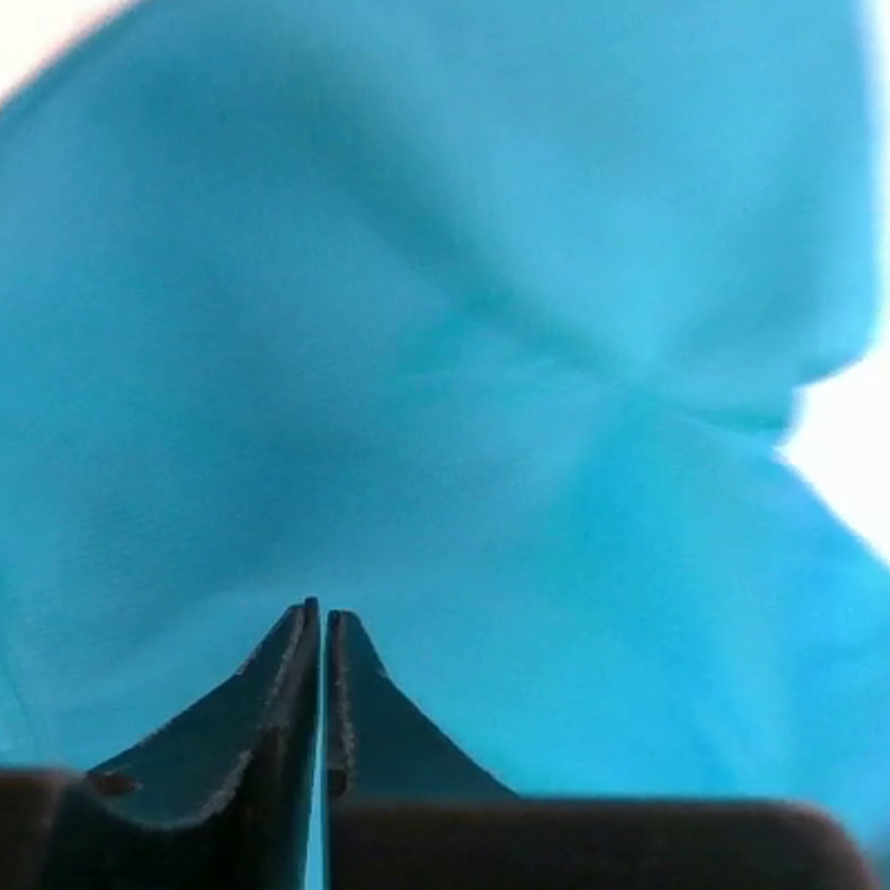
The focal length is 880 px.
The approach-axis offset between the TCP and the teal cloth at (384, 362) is 6.6 cm.
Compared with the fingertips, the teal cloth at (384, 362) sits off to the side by 1.1 cm right.
